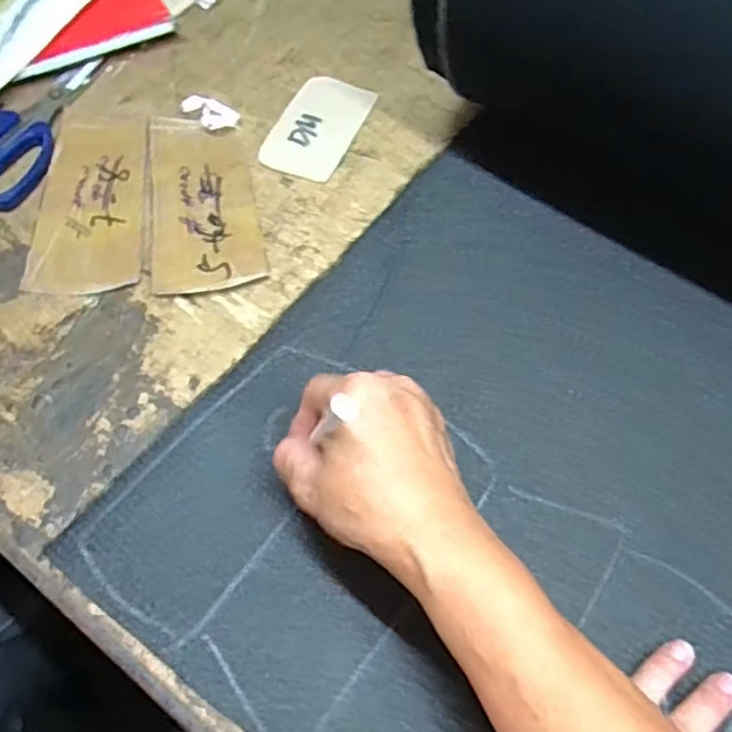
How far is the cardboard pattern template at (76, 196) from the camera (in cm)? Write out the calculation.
Opposite edges: (92, 120), (82, 295)
Actual span ≈ 11.9 cm
Apparent span = √((92 - 82)² + (295 - 120)²) = 175 px
Focal length ≈ 680 px
Depth = focal length × actual span / apparent span = 680 × 11.9 / 175 = 46.2 cm
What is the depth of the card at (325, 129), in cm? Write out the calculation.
Opposite edges: (344, 82), (285, 174)
Actual span ≈ 8.0 cm
Apparent span = √((344 - 285)² + (174 - 82)²) = 109 px
Depth = focal length × actual span / apparent span = 680 × 8.0 / 109 = 49.9 cm
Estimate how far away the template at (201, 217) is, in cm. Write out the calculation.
Opposite edges: (191, 121), (191, 294)
Actual span ≈ 11.8 cm
Apparent span = 294 - 121 = 173 px
Depth = focal length × actual span / apparent span = 680 × 11.8 / 173 = 46.4 cm
